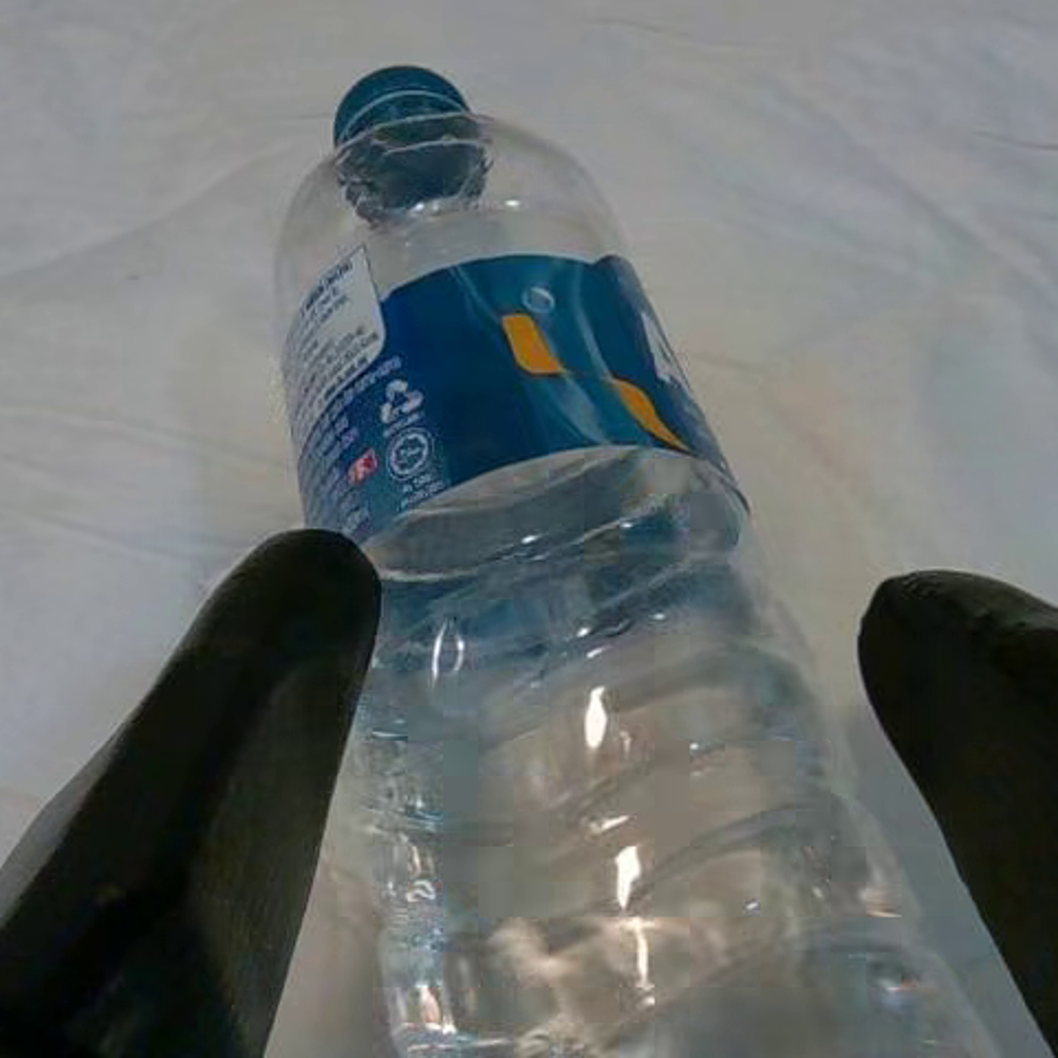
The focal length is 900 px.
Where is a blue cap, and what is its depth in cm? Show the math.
Pixel: (395, 93)
Edges: (337, 113), (447, 84)
Size in pixels = √((447 − 337)² + (113 − 84)²) = 114 px
True size ≈ 2.1 cm
Distance = focal length × true size / size in pixels = 900 × 2.1 / 114 = 16.6 cm
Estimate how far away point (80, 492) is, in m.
0.164
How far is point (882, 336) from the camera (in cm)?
18.4
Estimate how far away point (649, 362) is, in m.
0.132
